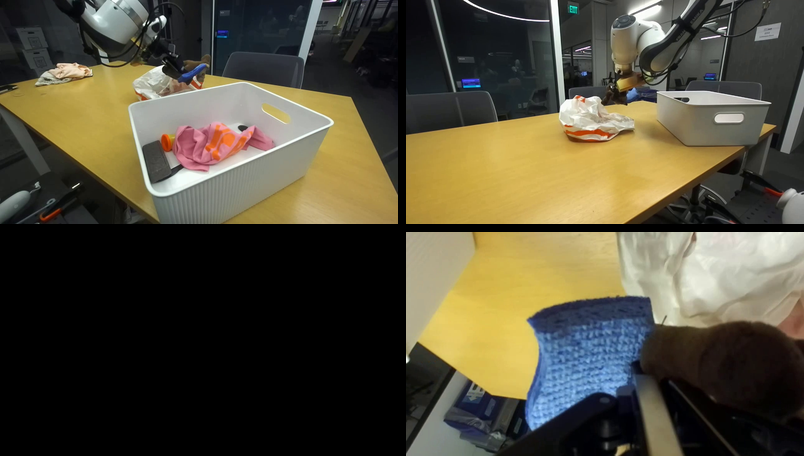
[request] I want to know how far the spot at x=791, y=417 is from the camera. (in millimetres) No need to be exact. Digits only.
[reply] 107
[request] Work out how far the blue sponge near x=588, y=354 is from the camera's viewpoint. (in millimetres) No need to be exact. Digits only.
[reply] 156
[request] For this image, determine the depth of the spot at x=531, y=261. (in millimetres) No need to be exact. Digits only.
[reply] 337
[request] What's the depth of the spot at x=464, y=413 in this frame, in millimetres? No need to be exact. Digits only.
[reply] 2714
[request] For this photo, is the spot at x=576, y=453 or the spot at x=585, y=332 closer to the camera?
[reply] spot at x=576, y=453
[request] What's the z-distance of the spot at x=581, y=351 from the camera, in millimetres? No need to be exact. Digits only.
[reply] 154
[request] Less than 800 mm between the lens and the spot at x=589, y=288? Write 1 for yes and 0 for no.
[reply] 1
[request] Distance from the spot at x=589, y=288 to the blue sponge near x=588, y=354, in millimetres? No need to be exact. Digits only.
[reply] 211
